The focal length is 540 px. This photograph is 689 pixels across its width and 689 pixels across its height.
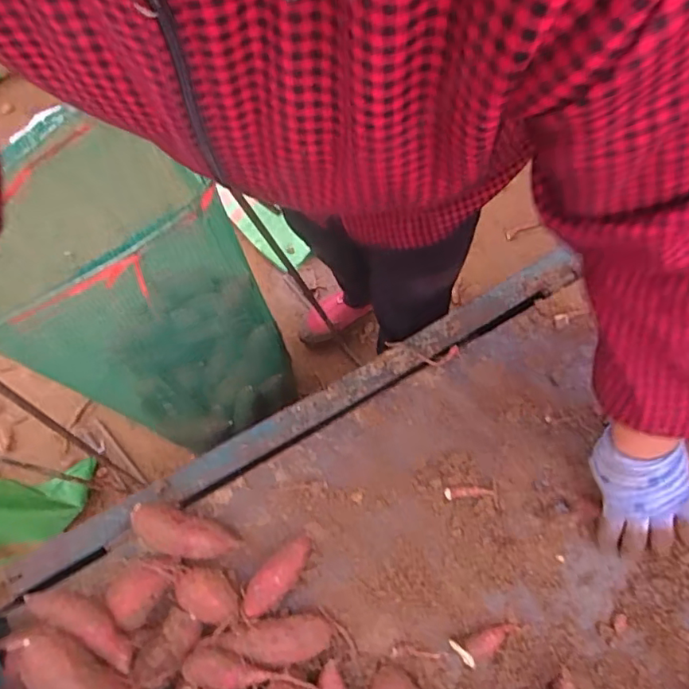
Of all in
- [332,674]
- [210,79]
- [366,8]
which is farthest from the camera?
[332,674]

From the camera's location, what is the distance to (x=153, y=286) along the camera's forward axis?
3.233 ft

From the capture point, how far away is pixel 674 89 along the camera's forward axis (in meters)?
0.206

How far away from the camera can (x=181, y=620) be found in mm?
542

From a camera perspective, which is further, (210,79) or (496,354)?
(496,354)

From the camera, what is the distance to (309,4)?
21.8cm

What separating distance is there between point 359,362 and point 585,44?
1097 mm

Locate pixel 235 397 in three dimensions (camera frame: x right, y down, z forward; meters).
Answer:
(-0.186, 0.096, 0.963)

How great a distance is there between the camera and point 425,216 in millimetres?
598

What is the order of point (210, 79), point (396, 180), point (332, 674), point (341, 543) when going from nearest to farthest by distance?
1. point (210, 79)
2. point (396, 180)
3. point (332, 674)
4. point (341, 543)

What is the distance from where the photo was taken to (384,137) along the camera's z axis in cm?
25.1

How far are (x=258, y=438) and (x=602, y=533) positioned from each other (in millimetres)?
405

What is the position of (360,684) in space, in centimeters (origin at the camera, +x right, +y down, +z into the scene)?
(1.7, 34.6, 52.9)

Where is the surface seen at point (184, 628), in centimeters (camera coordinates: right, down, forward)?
(-15.7, 28.4, 53.9)

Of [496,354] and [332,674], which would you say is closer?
[332,674]

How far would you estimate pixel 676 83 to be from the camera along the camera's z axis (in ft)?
0.670

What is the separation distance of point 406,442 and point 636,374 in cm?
28.3

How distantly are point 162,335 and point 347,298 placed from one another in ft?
1.310

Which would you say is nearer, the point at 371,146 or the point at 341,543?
the point at 371,146

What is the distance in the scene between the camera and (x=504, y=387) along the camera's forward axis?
628 millimetres

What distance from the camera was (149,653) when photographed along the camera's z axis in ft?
1.745

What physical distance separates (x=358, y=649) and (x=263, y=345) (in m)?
0.568

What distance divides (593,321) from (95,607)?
625 millimetres
